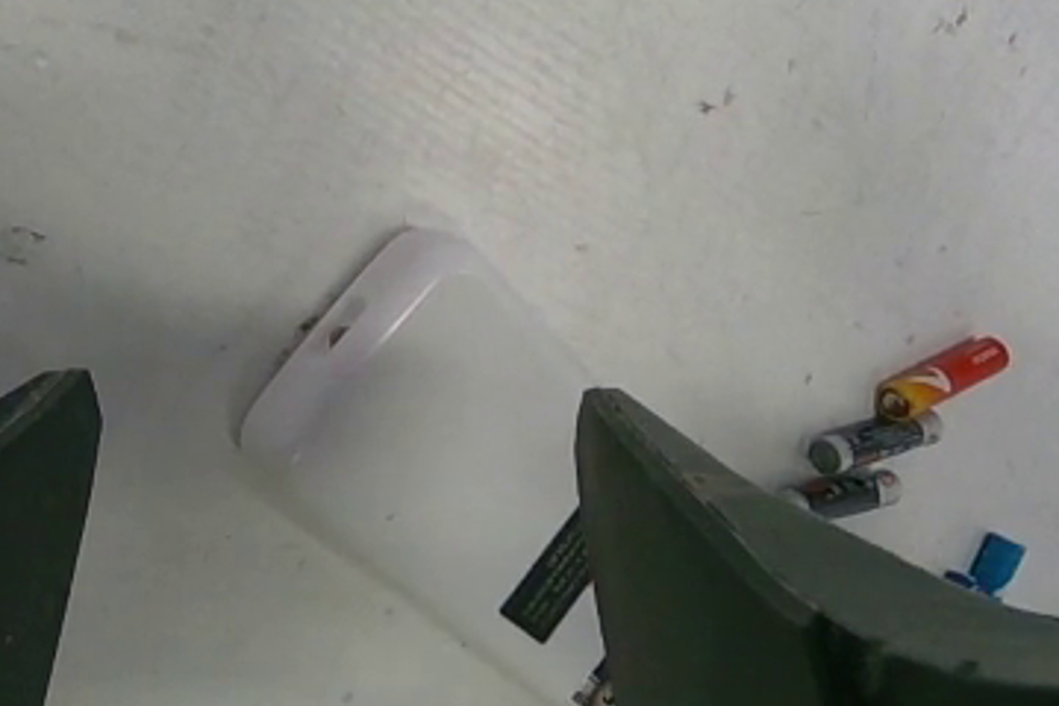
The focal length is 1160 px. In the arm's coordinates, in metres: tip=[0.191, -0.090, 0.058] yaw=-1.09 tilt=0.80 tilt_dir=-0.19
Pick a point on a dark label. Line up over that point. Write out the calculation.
Dark label: at (557, 583)
Where the gripper would land: (185, 308)
Offset right in the picture ≈ 0.069 m
Offset up in the picture ≈ -0.064 m
Picture right, in the arm's axes = (cos(yaw), sin(yaw)) = (cos(-1.09), sin(-1.09)) = (0.462, -0.887)
Picture up, in the arm's axes = (-sin(yaw), cos(yaw)) = (0.887, 0.462)
Move = offset right × picture right + offset up × picture up = 0.069 × (0.462, -0.887) + (-0.064) × (0.887, 0.462) = (-0.025, -0.091) m
Target = tip + move = (0.191, -0.090) + (-0.025, -0.091) = (0.166, -0.181) m
Length of the move = √((-0.025)² + (-0.091)²) = 0.094 m
Lined up to begin with (within 0.02 m)? 0.094 ≥ 0.02, so no
